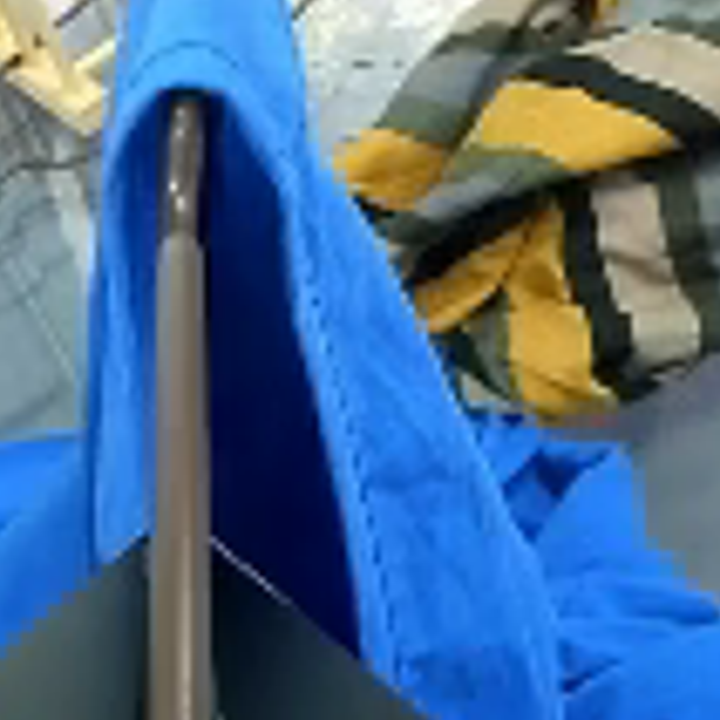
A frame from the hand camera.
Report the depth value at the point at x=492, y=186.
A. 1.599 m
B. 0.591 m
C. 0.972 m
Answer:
B
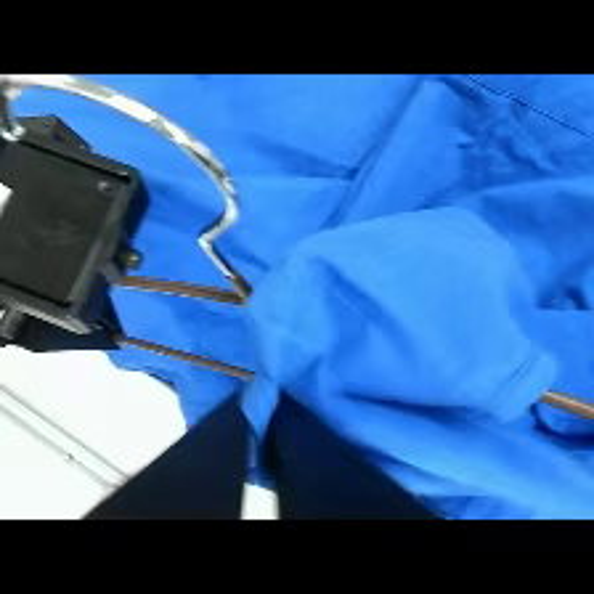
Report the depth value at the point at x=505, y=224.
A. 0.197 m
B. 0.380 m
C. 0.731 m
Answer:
B
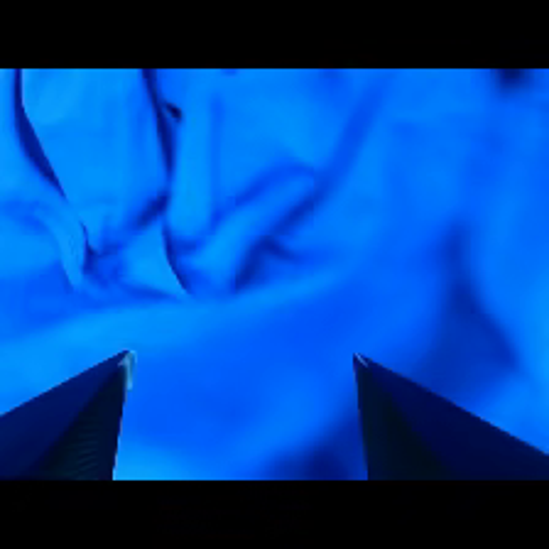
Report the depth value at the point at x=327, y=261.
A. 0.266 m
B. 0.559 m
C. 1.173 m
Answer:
A
